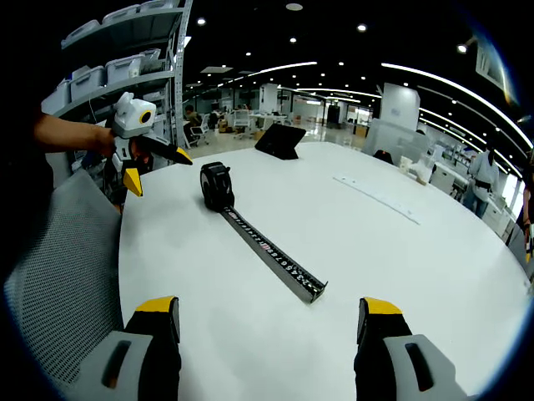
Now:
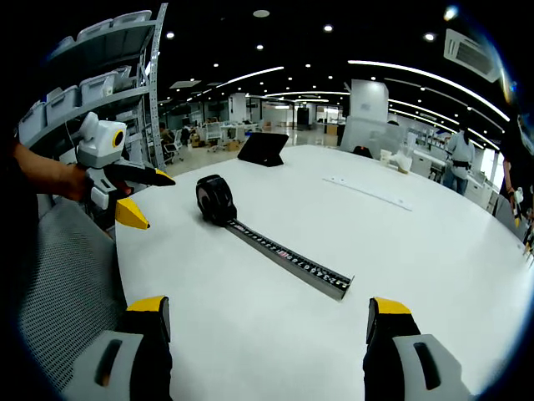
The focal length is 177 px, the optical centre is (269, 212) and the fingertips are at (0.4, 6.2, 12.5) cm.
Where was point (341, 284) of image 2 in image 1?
[312, 287]
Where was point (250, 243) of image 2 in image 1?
[239, 231]
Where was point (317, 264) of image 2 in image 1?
[295, 262]
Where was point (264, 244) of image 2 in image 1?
[251, 234]
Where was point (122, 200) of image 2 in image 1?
[130, 170]
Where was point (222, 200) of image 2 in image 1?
[220, 187]
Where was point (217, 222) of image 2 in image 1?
[213, 207]
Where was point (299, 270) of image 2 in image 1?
[276, 265]
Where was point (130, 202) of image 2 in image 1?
[135, 173]
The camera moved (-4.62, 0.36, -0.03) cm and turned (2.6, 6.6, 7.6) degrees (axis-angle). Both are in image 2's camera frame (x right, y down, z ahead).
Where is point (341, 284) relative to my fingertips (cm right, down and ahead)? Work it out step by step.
Same point in image 1: (312, 287)
Lens distortion: too large to triangulate
Depth ≈ 19.1 cm
Right of the camera ≈ 8.7 cm
Down from the camera ≈ 8.7 cm
From the fingertips = (right, down, depth) - fingertips = (8.7, 8.7, 19.1) - (0.4, 6.2, 12.5) = (8.3, 2.5, 6.6) cm
If I closed now, would that point be between the fingertips? no
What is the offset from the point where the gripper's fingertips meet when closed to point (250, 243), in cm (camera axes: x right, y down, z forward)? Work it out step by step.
Same point in image 1: (239, 231)
Lens distortion: small
With the camera's turn undone = (239, 231) rotated by (-2.6, -6.6, -7.6) degrees = (221, 245)
Parallax in x = 221 - 250 = -29 px
Pixels from centre = 221 - 269 = -48 px
Depth = (focal length × move right - pixels from centre × move ahead) / parallax = (177 × (-4.62) - (-48) × (-0.03)) / (-29) = (-817.74 - 1.44) / (-29) = -819.18 / (-29) = 28.2 cm
Right of the camera = (x - centre x) × depth / focal length = (250 - 269) × 28.2 / 177 = -3.0 cm
Down from the camera = (y - centre y) × depth / focal length = (243 - 212) × 28.2 / 177 = 4.9 cm
From the fingertips = (right, down, depth) - fingertips = (-3.0, 4.9, 28.2) - (0.4, 6.2, 12.5) = (-3.4, -1.3, 15.7) cm
If I closed now, would that point be between the fingertips? no
